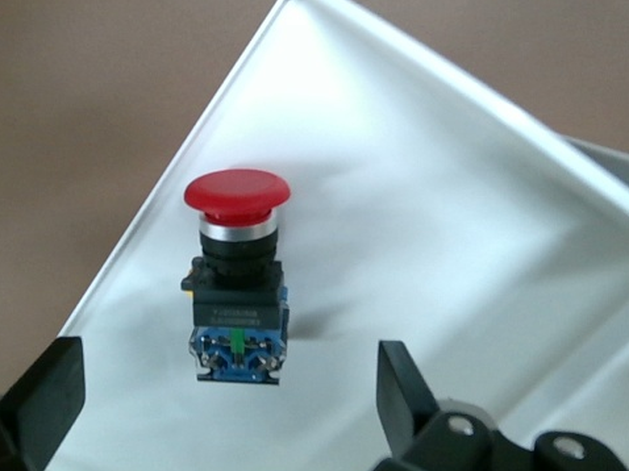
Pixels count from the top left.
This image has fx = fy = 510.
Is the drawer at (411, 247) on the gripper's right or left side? right
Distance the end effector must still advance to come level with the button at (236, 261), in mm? 23 millimetres
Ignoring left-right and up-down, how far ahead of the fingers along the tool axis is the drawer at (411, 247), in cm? 5.8 centimetres
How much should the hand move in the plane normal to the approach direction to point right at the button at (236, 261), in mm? left 1 millimetre and up 24 millimetres
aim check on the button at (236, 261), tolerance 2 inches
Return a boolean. true
